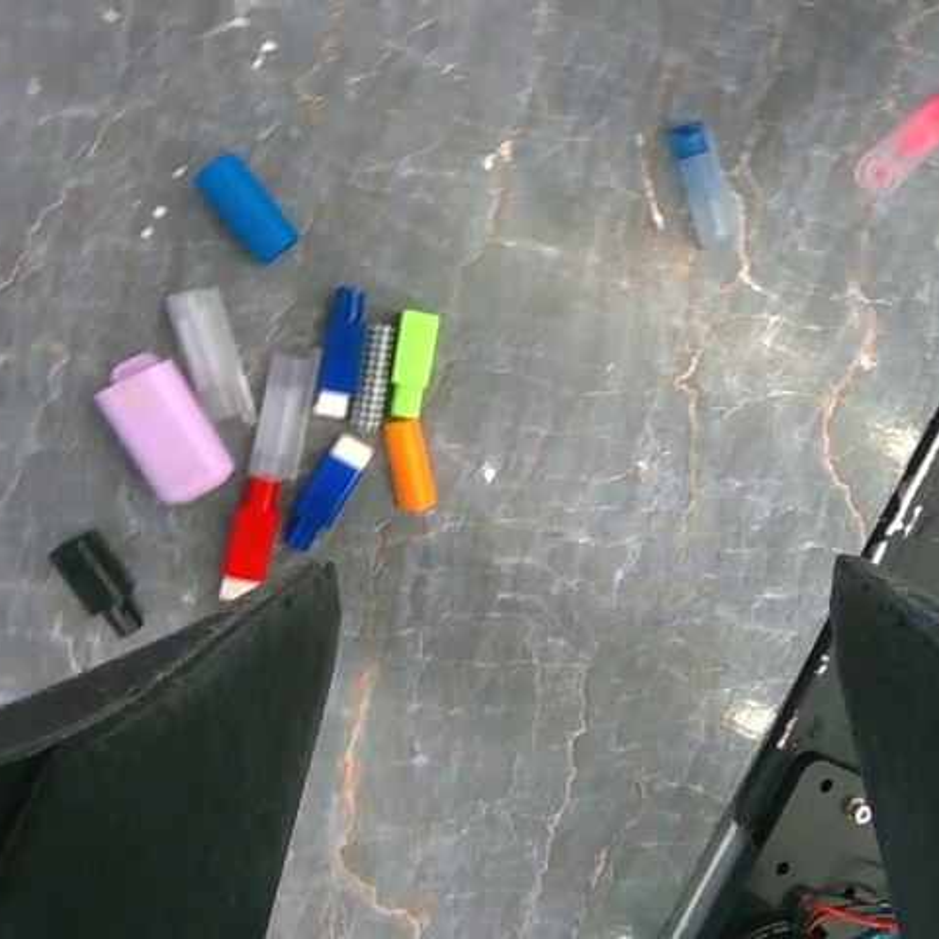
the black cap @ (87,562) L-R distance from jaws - 15.1 cm left
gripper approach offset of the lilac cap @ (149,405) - 9.2 cm
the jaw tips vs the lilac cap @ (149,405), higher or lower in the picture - lower
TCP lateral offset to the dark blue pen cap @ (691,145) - 3.8 cm right
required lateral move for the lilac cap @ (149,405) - left
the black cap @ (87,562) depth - 25.5 cm
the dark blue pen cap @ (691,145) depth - 29.8 cm
